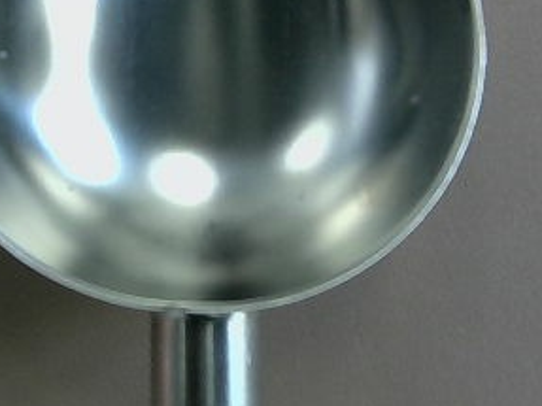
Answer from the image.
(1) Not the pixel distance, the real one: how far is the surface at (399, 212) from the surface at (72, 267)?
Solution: 61 millimeters
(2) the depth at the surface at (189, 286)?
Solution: 158 millimeters
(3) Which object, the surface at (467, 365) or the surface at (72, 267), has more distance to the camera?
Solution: The surface at (467, 365)
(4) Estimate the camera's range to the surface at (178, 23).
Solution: 174 millimeters
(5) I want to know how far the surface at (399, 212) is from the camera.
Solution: 167 millimeters
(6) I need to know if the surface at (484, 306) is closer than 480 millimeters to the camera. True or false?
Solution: True
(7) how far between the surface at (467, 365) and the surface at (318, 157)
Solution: 60 millimeters
